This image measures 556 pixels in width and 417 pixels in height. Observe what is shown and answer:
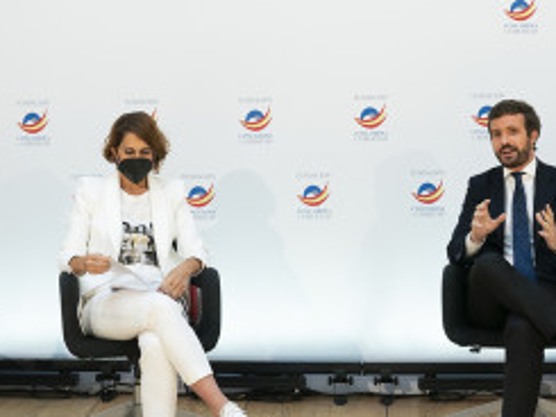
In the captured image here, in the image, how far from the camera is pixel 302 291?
19.4ft

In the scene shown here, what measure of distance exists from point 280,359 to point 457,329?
4.48ft

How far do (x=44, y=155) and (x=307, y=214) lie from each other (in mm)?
1224

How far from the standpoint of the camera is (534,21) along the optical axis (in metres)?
5.78

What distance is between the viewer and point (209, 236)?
5.95 m

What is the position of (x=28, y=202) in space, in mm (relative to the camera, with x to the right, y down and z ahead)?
(-1131, -25, 6020)

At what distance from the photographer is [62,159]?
5997 millimetres

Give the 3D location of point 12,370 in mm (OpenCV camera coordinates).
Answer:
(-1217, 746, 6067)

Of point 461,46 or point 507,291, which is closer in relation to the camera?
point 507,291

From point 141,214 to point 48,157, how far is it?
4.18 ft

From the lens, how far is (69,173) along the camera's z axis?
19.7ft

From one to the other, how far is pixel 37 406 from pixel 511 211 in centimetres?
230

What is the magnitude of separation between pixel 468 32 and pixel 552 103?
49 cm

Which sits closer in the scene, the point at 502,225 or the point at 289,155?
the point at 502,225

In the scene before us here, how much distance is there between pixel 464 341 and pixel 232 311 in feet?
4.88

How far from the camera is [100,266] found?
463cm

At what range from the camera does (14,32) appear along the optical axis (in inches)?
237

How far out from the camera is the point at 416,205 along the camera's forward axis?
584 centimetres

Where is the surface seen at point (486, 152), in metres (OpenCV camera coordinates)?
(0.93, -0.25, 5.79)

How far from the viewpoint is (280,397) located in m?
5.83
